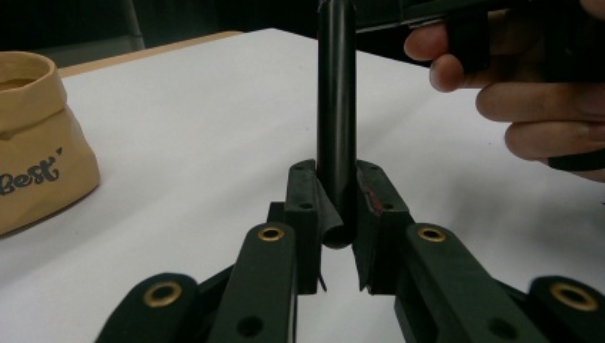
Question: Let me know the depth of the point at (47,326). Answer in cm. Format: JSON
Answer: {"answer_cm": 13}

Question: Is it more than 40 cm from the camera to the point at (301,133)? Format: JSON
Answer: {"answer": false}

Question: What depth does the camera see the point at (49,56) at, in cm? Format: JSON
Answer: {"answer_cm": 135}

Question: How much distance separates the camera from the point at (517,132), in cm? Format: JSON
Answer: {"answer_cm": 16}

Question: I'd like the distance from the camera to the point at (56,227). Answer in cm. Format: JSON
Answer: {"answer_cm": 18}

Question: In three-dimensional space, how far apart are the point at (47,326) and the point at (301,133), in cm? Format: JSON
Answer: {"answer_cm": 21}

